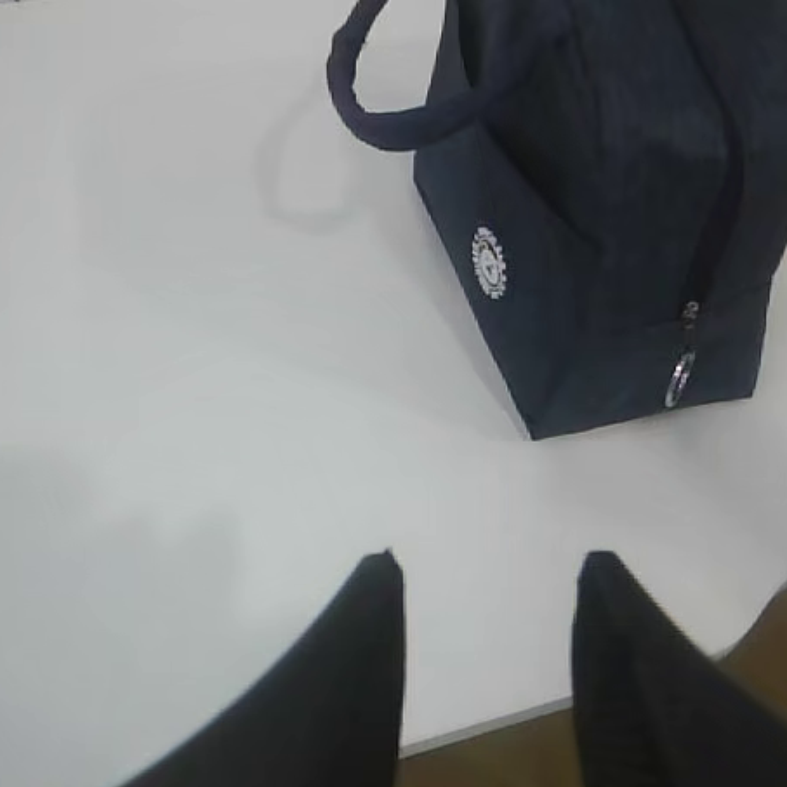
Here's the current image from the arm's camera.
**Question:** Relative to my fingertips, how far to the side is the bag at (x=622, y=155)? [m] A rough figure will do.
**Answer:** Right 0.05 m.

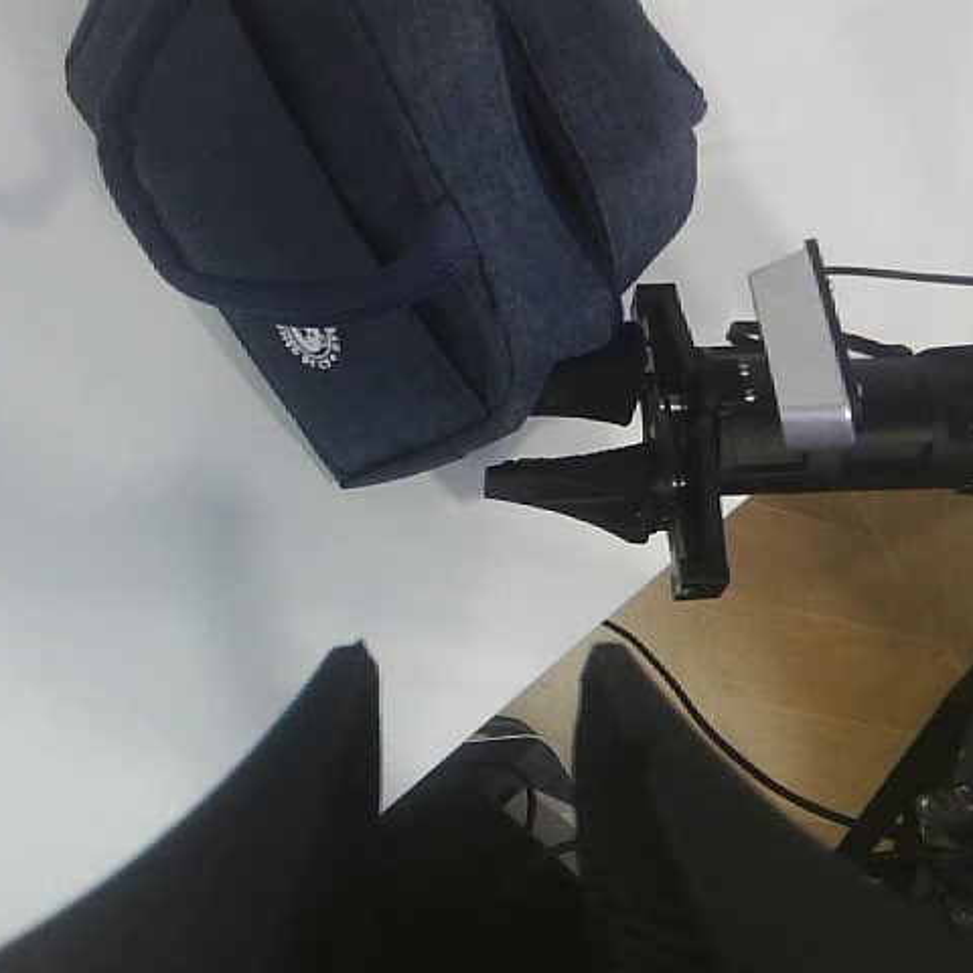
**Question:** Relative to my fingertips, how far to the side is the strap? [m] A rough figure will do.
**Answer:** Left 0.01 m.

